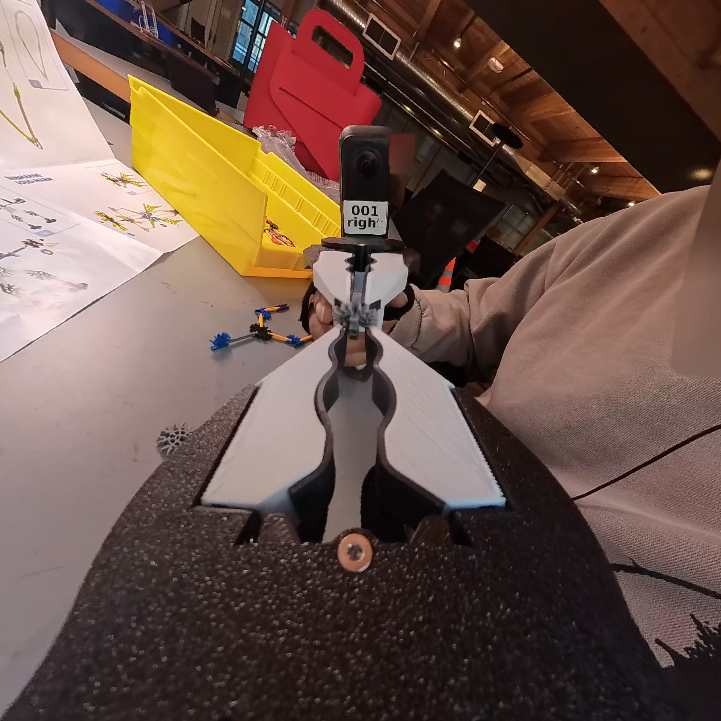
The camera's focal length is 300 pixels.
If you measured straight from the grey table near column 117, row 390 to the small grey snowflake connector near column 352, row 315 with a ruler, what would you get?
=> 15.4 cm
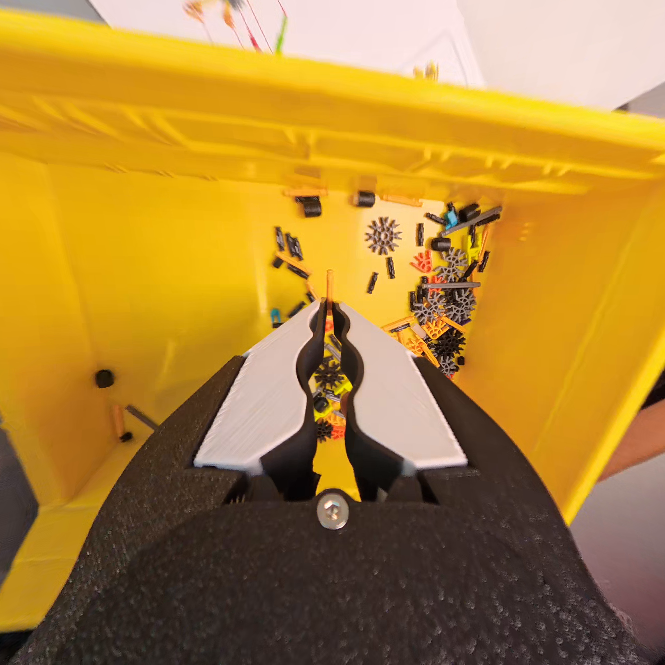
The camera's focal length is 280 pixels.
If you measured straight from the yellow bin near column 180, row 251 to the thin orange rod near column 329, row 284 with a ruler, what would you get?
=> 9.4 cm
